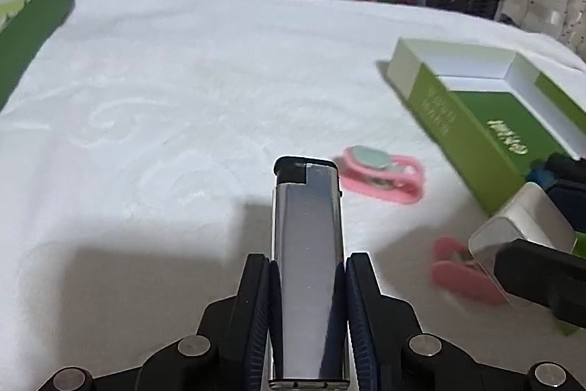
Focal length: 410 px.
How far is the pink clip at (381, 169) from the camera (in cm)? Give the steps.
Physical size ≈ 2.6 cm
Endpoints: (375, 197), (386, 153)
Apparent size = √((386 − 375)² + (197 − 153)²) = 45 px
Depth = focal length × physical size ÷ apparent size = 410 × 2.6 ÷ 45 = 23.7 cm
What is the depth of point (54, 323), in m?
0.14
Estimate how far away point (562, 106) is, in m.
0.31
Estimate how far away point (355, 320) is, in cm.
9.2
